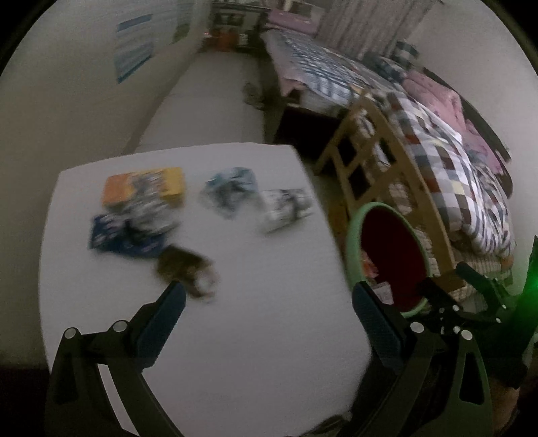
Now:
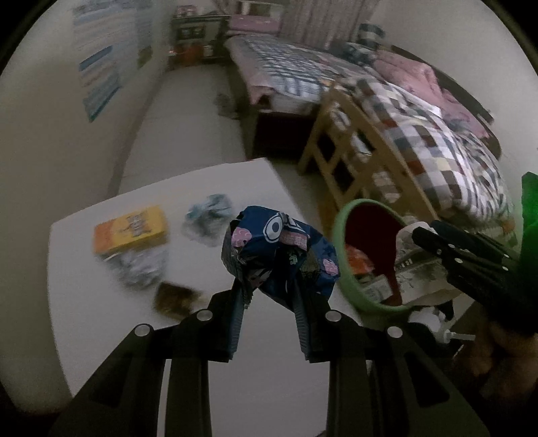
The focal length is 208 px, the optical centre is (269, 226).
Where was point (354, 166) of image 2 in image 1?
[373, 174]
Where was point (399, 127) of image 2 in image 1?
[421, 145]
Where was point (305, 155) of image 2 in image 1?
[323, 156]
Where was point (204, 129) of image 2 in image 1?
[227, 114]
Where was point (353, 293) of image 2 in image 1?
hidden
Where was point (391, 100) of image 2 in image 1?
[417, 118]
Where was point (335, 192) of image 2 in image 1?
[348, 196]
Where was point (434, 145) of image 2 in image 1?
[452, 168]
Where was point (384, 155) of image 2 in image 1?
[403, 168]
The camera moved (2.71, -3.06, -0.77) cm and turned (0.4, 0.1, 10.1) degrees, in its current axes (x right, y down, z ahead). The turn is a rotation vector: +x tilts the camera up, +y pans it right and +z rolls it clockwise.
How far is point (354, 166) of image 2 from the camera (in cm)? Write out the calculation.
Same point in image 1: (373, 174)
Lens distortion: too large to triangulate
Depth by eye ≈ 64.7 cm
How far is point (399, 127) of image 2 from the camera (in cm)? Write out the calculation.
Same point in image 1: (421, 145)
Lens distortion: too large to triangulate
Depth by eye ≈ 55.3 cm
